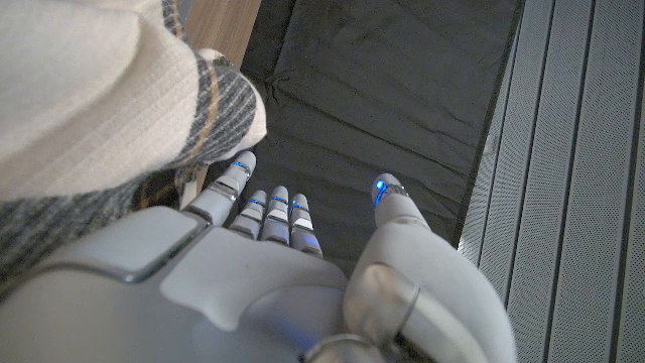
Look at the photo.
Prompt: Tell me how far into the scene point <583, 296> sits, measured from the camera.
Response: About 981 millimetres from the camera.

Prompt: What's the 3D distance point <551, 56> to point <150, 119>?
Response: Straight line: 2056 millimetres.

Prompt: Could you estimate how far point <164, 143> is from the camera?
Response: 105 millimetres.

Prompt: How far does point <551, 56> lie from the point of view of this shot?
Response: About 1346 millimetres.

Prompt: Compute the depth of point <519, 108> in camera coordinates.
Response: Depth: 1449 millimetres.

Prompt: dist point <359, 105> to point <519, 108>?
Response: Straight line: 1418 millimetres.

